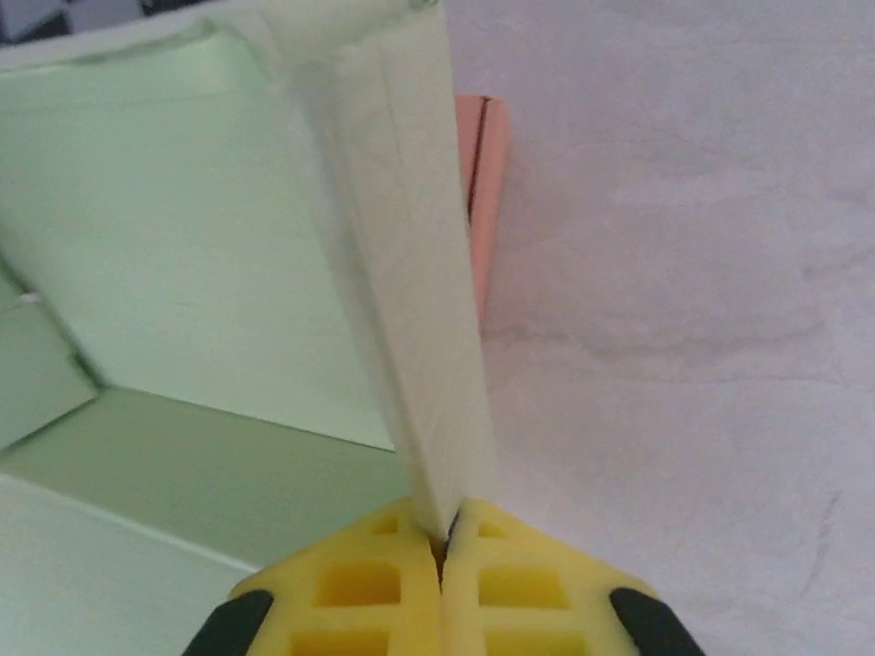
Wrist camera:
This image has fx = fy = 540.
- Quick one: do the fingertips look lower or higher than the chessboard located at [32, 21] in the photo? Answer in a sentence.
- In the photo, the fingertips appear lower than the chessboard located at [32, 21].
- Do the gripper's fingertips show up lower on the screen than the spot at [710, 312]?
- Yes.
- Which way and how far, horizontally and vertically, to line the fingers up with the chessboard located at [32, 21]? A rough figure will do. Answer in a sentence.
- Relative to where the gripper currently aims, the chessboard lies 21 centimetres to the left and 9 centimetres up.
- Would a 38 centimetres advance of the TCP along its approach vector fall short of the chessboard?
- No.
